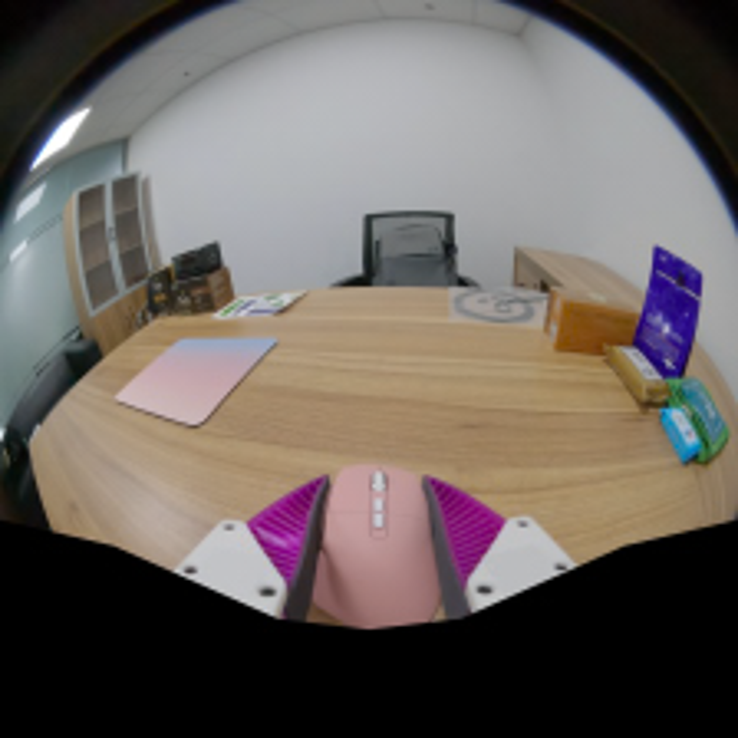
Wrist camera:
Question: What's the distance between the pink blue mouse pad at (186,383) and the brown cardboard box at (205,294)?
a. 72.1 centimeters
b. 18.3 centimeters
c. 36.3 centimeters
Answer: c. 36.3 centimeters

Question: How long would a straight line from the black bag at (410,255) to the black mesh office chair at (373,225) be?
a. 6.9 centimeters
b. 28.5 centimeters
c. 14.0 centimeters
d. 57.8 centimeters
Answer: b. 28.5 centimeters

